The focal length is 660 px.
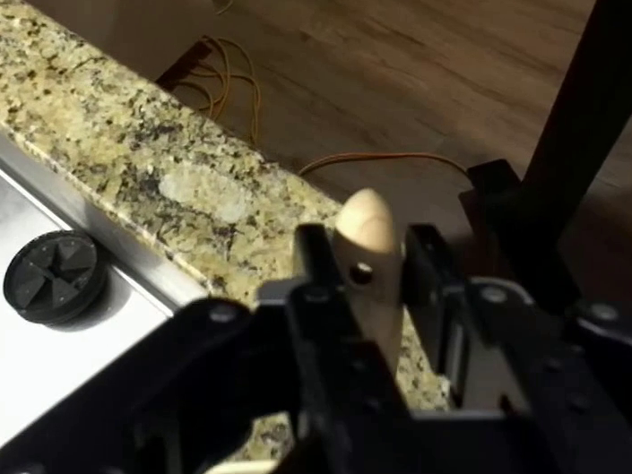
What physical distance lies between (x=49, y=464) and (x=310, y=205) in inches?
12.66

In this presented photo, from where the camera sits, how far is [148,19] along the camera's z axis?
1296 mm

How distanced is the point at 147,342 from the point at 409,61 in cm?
149.6

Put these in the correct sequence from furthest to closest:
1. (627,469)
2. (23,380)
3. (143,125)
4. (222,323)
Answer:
(23,380)
(143,125)
(222,323)
(627,469)

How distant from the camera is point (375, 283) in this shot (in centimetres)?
16.5

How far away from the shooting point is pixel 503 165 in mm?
1294

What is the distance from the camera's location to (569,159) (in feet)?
3.078

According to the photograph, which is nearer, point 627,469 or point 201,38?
point 627,469

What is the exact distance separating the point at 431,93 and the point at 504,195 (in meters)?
0.352

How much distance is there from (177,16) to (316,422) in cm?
140.0

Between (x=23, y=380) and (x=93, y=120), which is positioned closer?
(x=93, y=120)

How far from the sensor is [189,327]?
115 millimetres

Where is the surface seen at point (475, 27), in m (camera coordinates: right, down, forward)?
(0.368, -0.490, 1.554)

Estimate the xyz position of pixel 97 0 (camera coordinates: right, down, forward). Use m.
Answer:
(-0.400, -0.434, 1.156)

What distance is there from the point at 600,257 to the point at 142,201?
1.104 m

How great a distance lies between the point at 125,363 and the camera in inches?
4.12

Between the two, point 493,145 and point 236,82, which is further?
point 236,82

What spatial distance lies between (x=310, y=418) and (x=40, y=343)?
1.628ft

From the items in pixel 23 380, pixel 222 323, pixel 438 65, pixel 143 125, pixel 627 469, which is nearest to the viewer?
pixel 627 469

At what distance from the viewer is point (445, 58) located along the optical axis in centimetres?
152.1

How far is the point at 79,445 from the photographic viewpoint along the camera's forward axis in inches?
3.42

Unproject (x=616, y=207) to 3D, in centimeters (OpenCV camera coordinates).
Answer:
(58.1, -6.0, 134.3)

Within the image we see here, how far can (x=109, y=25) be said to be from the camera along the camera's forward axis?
1.218 meters
